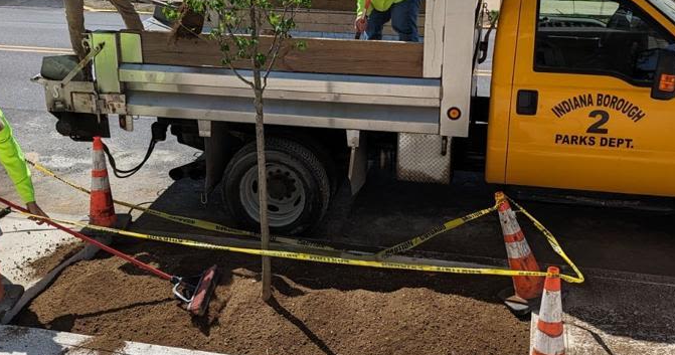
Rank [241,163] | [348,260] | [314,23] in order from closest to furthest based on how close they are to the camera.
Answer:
[348,260] → [241,163] → [314,23]

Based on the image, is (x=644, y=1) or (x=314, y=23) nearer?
(x=644, y=1)

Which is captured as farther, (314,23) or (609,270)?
(314,23)

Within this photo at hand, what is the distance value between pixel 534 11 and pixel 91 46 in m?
3.22

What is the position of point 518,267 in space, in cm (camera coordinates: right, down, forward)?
(117, 57, 556)

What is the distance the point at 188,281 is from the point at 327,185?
1273mm

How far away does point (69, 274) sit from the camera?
5938 millimetres

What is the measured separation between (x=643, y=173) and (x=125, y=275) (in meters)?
3.62

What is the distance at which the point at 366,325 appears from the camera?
5216mm

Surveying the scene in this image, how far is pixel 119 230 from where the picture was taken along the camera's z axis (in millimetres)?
6235

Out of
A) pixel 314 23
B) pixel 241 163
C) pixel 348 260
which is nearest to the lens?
pixel 348 260

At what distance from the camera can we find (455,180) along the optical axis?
309 inches

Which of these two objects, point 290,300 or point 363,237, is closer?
point 290,300

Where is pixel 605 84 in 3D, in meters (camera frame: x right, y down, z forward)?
(1.75, -0.61, 5.61)

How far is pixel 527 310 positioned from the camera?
5.37 metres

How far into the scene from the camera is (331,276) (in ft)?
19.4

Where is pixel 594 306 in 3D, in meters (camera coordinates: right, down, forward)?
(1.64, 0.82, 5.55)

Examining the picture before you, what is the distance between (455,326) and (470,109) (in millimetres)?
1504

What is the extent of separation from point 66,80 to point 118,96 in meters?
0.43

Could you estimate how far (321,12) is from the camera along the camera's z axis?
7788 mm

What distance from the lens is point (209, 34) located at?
5613 millimetres

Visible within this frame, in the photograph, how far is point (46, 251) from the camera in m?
6.38

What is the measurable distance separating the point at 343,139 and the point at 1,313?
268 cm
